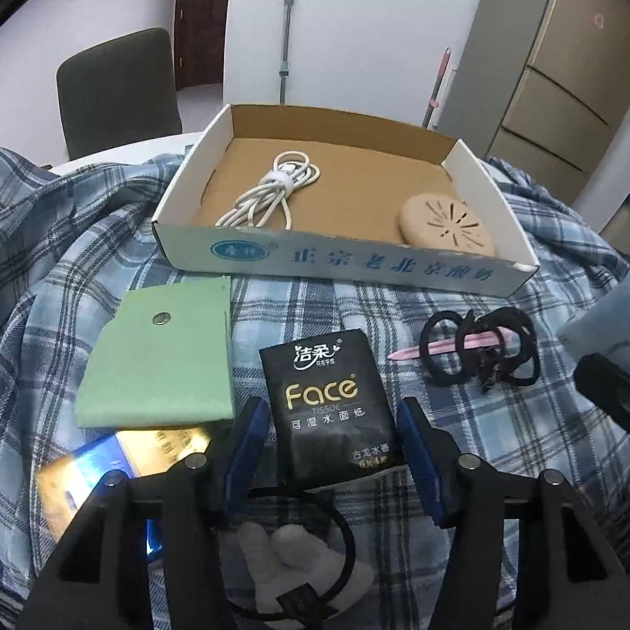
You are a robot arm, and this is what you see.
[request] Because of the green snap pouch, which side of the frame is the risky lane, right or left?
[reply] left
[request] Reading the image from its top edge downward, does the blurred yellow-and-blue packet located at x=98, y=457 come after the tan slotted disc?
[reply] yes
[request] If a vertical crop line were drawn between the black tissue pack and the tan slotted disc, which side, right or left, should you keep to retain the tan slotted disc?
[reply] right
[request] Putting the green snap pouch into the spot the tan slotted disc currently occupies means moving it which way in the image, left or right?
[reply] right
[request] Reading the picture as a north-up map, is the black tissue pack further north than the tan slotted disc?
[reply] no
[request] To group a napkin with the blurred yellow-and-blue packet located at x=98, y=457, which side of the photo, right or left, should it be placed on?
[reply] left
